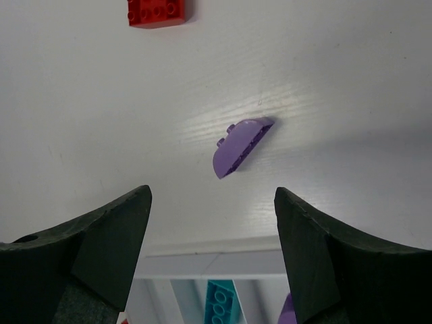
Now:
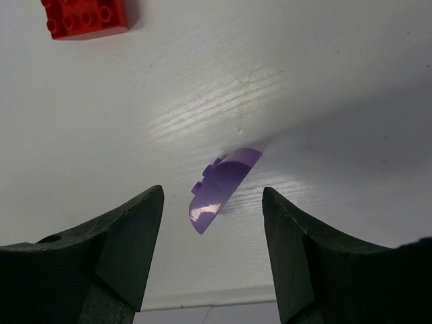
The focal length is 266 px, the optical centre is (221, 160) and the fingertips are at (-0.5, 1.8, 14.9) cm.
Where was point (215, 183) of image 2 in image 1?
[236, 136]
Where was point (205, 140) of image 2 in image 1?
[231, 107]
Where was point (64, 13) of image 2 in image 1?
[141, 7]
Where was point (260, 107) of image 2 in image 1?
[277, 86]
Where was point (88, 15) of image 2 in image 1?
[158, 9]
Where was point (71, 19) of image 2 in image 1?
[145, 11]
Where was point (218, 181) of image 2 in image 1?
[238, 135]
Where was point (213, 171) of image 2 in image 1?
[235, 129]
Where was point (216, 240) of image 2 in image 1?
[231, 194]
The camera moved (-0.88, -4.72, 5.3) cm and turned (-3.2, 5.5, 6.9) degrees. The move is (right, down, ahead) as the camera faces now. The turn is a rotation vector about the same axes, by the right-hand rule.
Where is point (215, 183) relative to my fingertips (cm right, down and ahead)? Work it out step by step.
In image 1: (236, 136)
Lens distortion: small
Without the rotation = (236, 136) rotated by (3.2, -5.5, -6.9) degrees = (207, 121)
Disparity in y = 121 - 183 = -62 px
Pixels from centre = 121 - 160 = -39 px
Depth = (focal length · move down - pixels from centre · move ahead) / disparity = (266 · (-4.72) - (-39) · 5.3) / (-62) = (-1255.52 - (-206.7)) / (-62) = -1048.82 / (-62) = 16.9 cm
Right of the camera = (x - centre x) · depth / focal length = (215 - 221) · 16.9 / 266 = -0.4 cm
Down from the camera = (y - centre y) · depth / focal length = (183 - 160) · 16.9 / 266 = 1.5 cm
Offset = (right, down, depth) - fingertips = (-0.4, 1.5, 16.9) - (-0.5, 1.8, 14.9) = (0.1, -0.3, 2.0) cm
Between the fingers? no
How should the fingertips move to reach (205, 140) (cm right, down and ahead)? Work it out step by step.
In image 1: (231, 107)
Lens distortion: small
Without the rotation = (231, 107) rotated by (3.2, -5.5, -6.9) degrees = (198, 92)
Disparity in y = 92 - 140 = -48 px
Pixels from centre = 92 - 160 = -68 px
Depth = (focal length · move down - pixels from centre · move ahead) / disparity = (266 · (-4.72) - (-68) · 5.3) / (-48) = (-1255.52 - (-360.4)) / (-48) = -895.12 / (-48) = 18.6 cm
Right of the camera = (x - centre x) · depth / focal length = (205 - 221) · 18.6 / 266 = -1.1 cm
Down from the camera = (y - centre y) · depth / focal length = (140 - 160) · 18.6 / 266 = -1.4 cm
Offset = (right, down, depth) - fingertips = (-1.1, -1.4, 18.6) - (-0.5, 1.8, 14.9) = (-0.6, -3.2, 3.7) cm
Between the fingers? no
